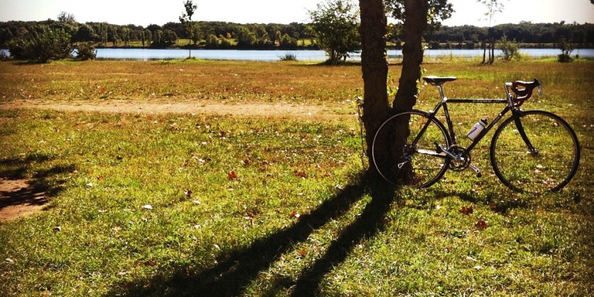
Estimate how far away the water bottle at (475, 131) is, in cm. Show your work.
Edge pixels: (486, 119), (468, 138)
Physical size ≈ 32.6 cm
Size in pixels = √((486 − 468)² + (138 − 119)²) = 26 px
Focal length ≈ 450 px
Depth = focal length × physical size ÷ size in pixels = 450 × 32.6 ÷ 26 = 564.2 cm
